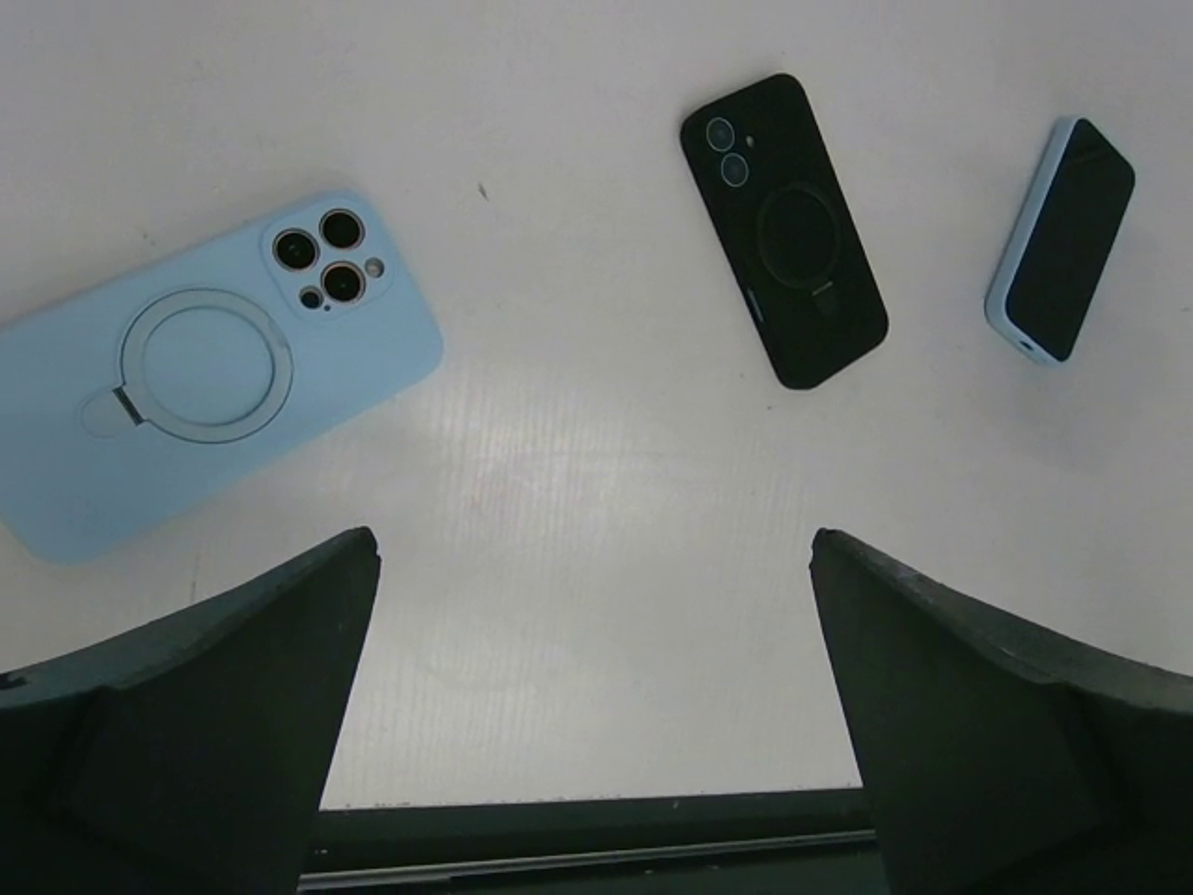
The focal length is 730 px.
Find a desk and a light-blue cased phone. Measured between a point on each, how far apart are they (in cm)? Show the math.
Desk: pixel (560, 485), depth ≈ 33.3 cm
Light-blue cased phone: pixel (222, 366), depth ≈ 26.5 cm
Difference in the image plane ≈ 12.8 cm
Depth difference = 33.3 − 26.5 = 6.8 cm
Distance = √(difference in the image plane² + depth difference²) = √(12.8² + 6.8²) = 14.5 cm
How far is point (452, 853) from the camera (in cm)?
32.5
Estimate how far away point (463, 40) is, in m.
0.30
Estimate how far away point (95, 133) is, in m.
0.26
